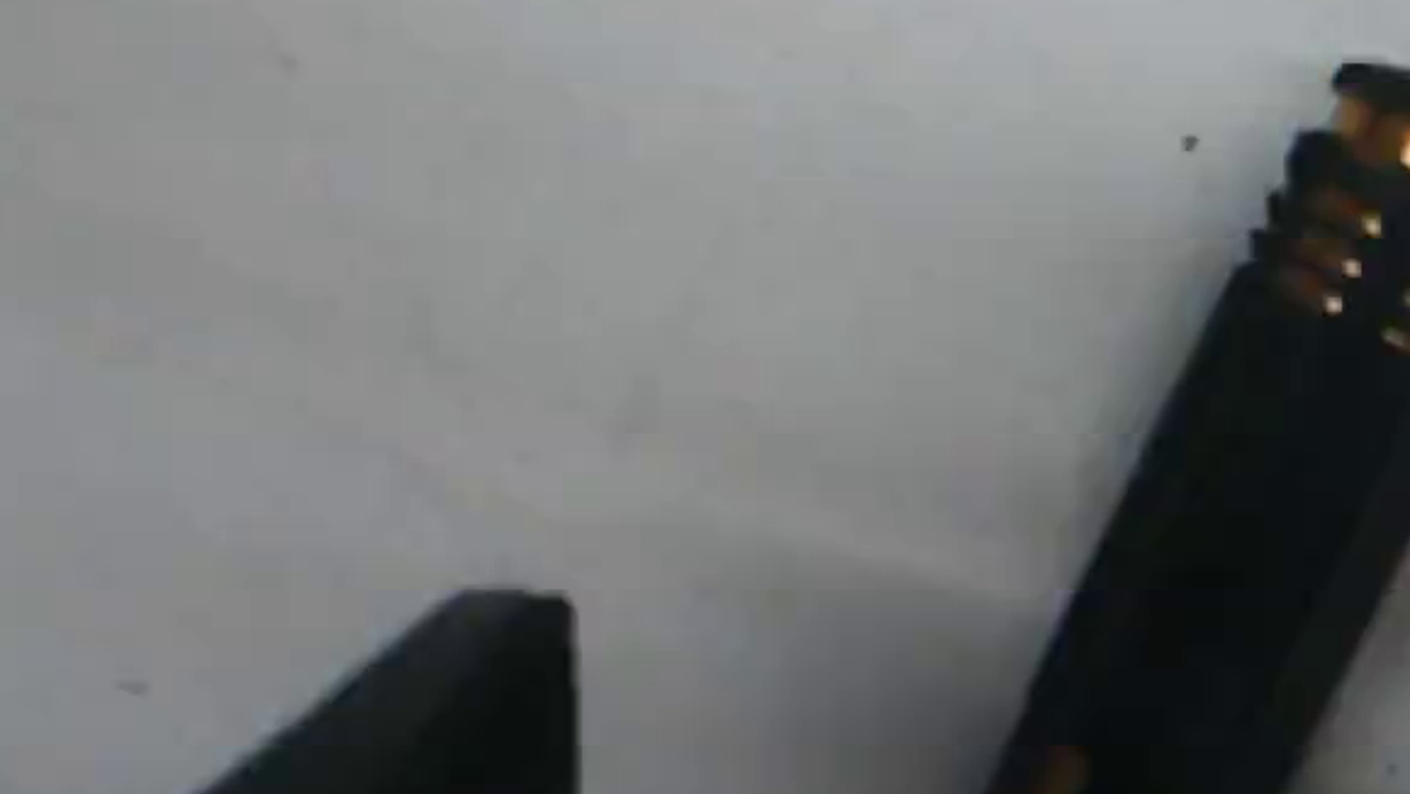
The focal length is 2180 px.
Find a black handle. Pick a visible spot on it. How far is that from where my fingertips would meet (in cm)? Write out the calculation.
Where the fingertips would meet: at (1034, 759), depth ≈ 12.1 cm
Black handle: at (1250, 556), depth ≈ 13.8 cm
Ahead = object depth - fingertip depth = 13.8 - 12.1 = 1.7 cm
Right of the fingertips ≈ 1.4 cm
Down from the fingertips ≈ -0.9 cm
Straight-line distance = sqrt(ahead^2 + right^2 + down^2) = sqrt(1.7^2 + 1.4^2 + (-0.9)^2) = 2.4 cm
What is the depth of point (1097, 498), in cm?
15.4
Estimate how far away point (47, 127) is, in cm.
16.7
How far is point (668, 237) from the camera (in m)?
0.159
